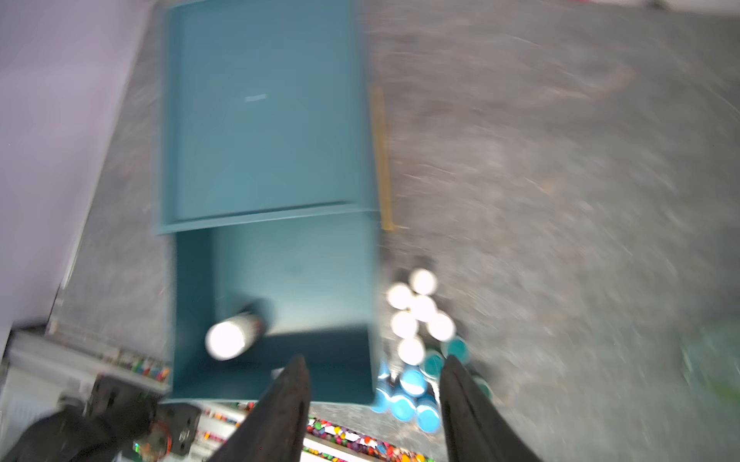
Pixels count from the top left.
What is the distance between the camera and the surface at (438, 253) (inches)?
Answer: 16.0 inches.
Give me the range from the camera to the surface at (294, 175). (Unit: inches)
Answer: 8.2 inches.
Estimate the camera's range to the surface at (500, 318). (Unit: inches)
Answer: 15.2 inches.
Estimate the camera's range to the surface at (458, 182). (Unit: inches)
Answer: 16.4 inches.
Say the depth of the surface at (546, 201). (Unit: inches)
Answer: 15.6 inches.
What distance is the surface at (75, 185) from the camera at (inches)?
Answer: 19.6 inches.
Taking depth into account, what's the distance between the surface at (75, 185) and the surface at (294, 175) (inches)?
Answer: 23.1 inches.
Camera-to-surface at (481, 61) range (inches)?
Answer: 17.1 inches.
